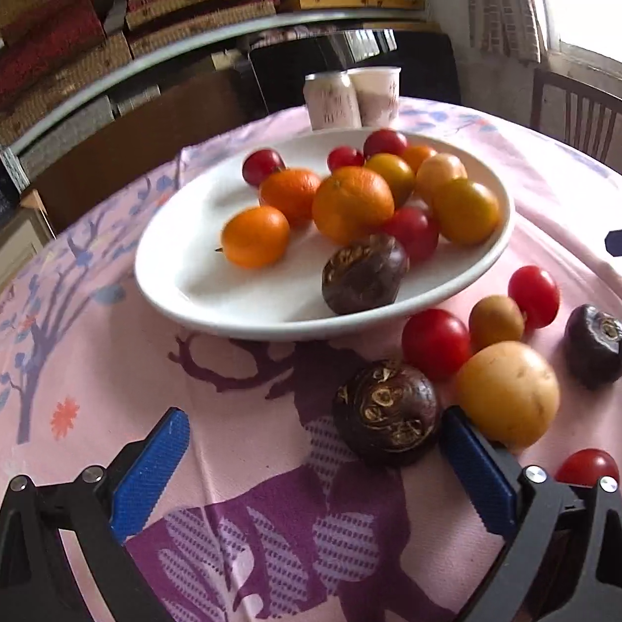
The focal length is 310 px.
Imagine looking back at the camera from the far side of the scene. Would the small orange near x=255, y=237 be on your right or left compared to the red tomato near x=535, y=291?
right

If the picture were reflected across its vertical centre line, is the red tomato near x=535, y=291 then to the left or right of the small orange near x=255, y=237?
left

